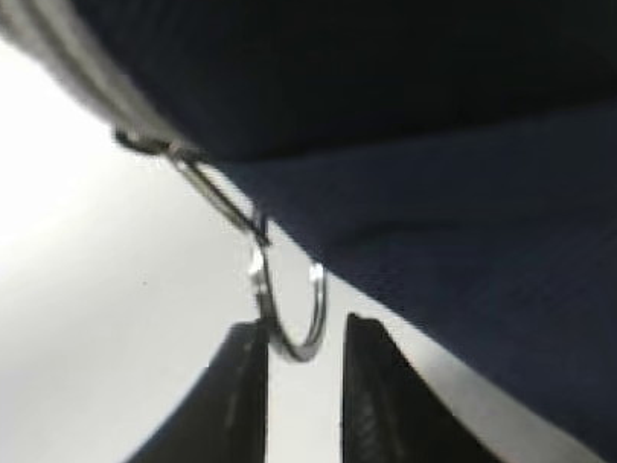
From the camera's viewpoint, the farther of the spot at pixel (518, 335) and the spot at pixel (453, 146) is the spot at pixel (518, 335).
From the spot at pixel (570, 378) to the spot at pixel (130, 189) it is 156 millimetres.
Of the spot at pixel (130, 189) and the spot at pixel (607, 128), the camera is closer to the spot at pixel (607, 128).
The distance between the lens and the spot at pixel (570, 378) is 101 millimetres.
